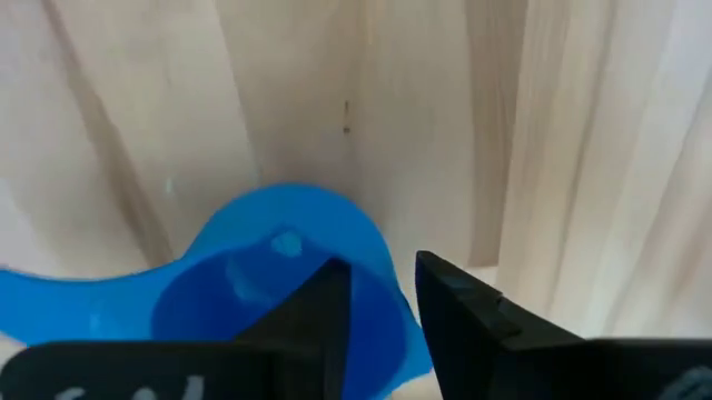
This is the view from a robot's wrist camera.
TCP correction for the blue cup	left by 3.1 centimeters; up by 0.7 centimeters
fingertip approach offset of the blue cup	1.1 centimeters
